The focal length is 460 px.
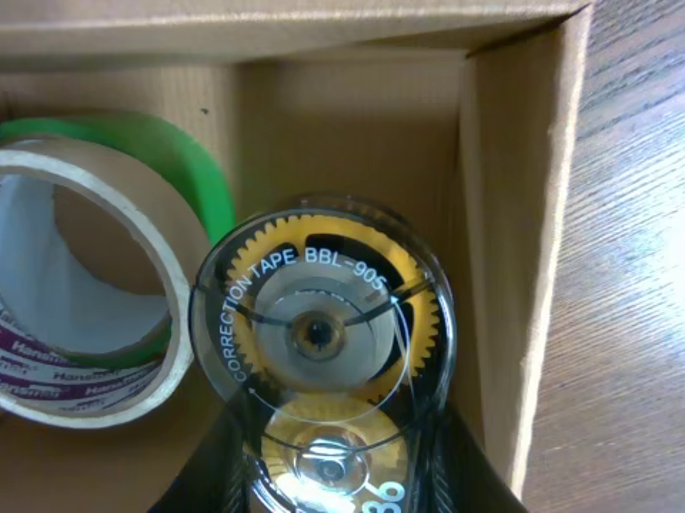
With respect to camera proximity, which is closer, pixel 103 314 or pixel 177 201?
pixel 177 201

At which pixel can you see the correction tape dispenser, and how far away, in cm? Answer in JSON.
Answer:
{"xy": [317, 335], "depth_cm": 8.5}

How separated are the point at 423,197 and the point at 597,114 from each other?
0.237ft

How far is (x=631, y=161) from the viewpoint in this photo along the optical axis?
0.181 m

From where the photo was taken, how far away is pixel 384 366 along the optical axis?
0.084 m

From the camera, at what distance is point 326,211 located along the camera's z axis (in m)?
0.082

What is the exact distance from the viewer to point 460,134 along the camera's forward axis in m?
0.180

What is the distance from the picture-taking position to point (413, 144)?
0.185 metres

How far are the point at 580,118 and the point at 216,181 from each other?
14.4 cm

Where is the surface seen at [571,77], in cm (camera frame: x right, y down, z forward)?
(4.2, -3.3, 8.5)

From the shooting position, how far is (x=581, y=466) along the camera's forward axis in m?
0.236

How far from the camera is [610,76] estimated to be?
0.171m

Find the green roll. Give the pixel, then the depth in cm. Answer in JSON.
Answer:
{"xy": [194, 158], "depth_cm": 17.9}

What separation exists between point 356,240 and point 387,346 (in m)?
0.020

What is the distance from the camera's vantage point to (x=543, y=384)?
220mm

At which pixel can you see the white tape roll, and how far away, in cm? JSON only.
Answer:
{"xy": [46, 388], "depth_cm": 15.6}

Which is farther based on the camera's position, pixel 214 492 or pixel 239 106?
pixel 239 106

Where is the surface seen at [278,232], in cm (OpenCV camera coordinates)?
(-1.2, -0.4, 8.4)

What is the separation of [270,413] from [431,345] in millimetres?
33

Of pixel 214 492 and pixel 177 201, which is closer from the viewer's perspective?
pixel 214 492

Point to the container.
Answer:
(515,242)
